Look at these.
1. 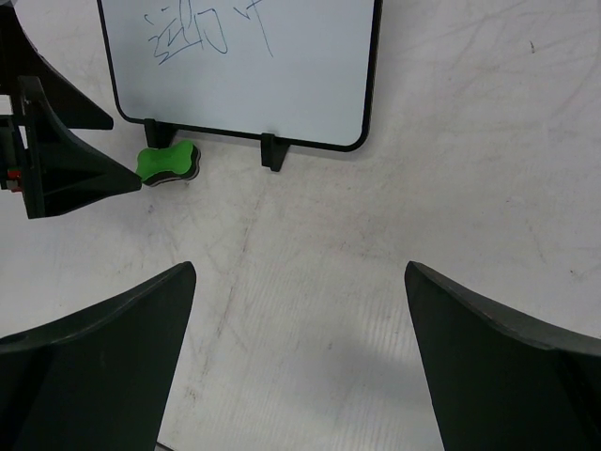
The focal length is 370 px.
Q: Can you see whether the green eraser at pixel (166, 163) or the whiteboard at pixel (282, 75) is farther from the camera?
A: The green eraser.
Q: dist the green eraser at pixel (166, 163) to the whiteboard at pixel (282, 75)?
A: Roughly 158 millimeters.
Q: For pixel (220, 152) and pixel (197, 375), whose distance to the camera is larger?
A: Pixel (220, 152).
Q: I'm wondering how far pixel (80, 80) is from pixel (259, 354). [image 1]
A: Roughly 465 millimeters.
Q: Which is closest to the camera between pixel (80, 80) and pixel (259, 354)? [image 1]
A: Pixel (259, 354).
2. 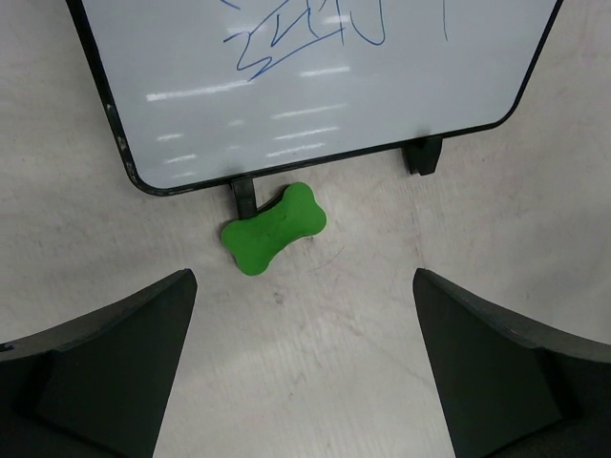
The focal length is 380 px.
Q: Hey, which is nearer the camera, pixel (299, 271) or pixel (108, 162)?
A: Pixel (108, 162).
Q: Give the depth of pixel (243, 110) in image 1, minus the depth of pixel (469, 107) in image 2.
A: 64 millimeters.
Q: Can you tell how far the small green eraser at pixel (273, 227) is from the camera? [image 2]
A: Roughly 256 millimeters.
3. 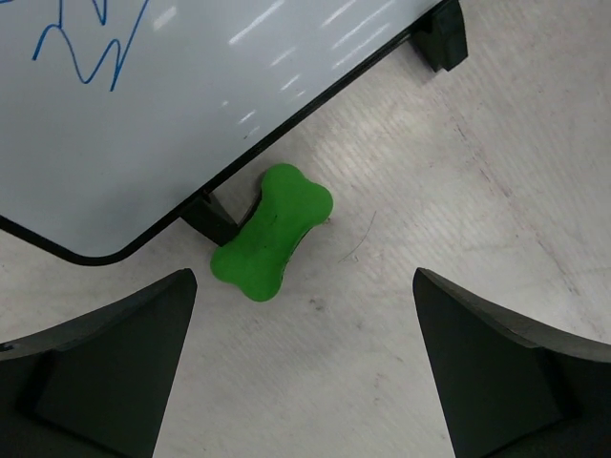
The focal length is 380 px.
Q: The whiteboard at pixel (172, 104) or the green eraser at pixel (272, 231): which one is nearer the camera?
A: The whiteboard.
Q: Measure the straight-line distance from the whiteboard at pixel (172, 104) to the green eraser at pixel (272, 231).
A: Roughly 77 millimeters.
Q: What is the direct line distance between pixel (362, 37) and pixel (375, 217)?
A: Roughly 94 millimeters.
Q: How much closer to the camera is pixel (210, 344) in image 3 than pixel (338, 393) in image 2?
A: 70 millimeters.
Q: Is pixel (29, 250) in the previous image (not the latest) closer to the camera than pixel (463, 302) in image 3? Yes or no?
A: No.
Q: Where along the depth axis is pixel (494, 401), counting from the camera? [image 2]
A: Roughly 87 millimeters.
